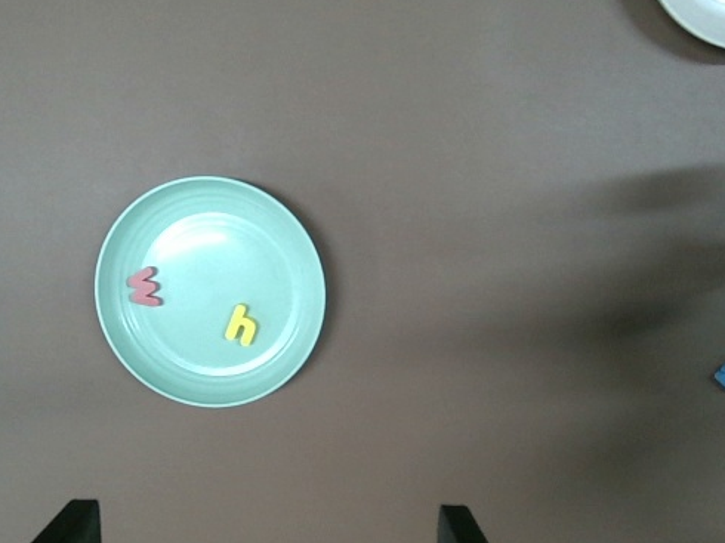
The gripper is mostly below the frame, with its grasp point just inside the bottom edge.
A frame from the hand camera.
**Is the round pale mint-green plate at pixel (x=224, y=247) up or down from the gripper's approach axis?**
Up

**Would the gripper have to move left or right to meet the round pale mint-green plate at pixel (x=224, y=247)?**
Left

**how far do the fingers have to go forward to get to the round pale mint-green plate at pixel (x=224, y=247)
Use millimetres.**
348 mm

